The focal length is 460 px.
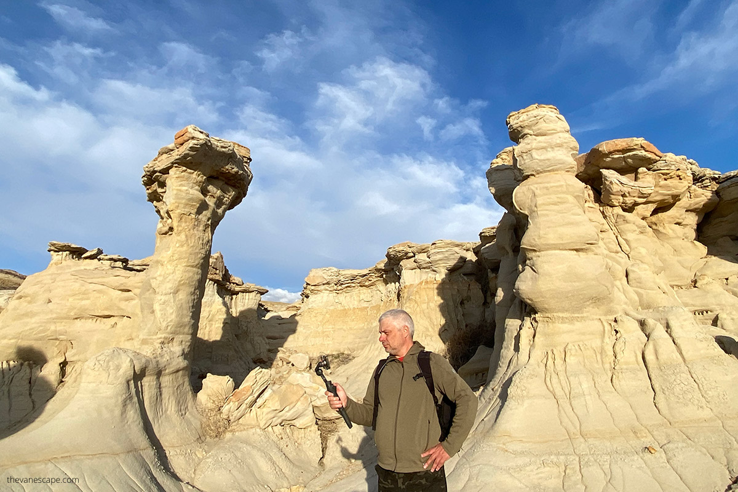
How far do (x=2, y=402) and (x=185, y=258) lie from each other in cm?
371

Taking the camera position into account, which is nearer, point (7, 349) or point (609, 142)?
point (7, 349)

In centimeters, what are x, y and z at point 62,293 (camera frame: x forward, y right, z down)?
(859, -579, 89)

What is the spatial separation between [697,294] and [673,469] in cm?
480

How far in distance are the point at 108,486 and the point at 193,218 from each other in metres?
4.57

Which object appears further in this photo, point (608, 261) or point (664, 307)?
point (608, 261)

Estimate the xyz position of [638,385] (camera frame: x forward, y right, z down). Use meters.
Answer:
(6.09, 3.61, 1.86)

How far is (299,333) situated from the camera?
65.3ft

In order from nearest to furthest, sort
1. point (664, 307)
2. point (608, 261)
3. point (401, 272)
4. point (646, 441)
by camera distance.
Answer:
1. point (646, 441)
2. point (664, 307)
3. point (608, 261)
4. point (401, 272)

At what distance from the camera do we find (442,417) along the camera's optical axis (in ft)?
8.87

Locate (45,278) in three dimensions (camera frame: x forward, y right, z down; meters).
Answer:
(8.85, -6.28, 0.64)

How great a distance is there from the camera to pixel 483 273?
15.4 metres

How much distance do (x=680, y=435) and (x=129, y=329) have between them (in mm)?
8827

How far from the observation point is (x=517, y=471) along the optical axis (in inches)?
219

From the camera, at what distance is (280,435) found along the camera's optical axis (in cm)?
796

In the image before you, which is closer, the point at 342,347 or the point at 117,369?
the point at 117,369

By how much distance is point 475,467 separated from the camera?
224 inches

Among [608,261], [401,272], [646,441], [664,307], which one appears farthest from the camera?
[401,272]

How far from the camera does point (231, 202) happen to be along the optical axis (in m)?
9.51

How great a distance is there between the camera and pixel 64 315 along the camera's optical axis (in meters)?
8.45

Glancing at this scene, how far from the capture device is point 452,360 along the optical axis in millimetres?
12633

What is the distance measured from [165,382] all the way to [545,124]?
7.65 m

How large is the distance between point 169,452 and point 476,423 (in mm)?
4518
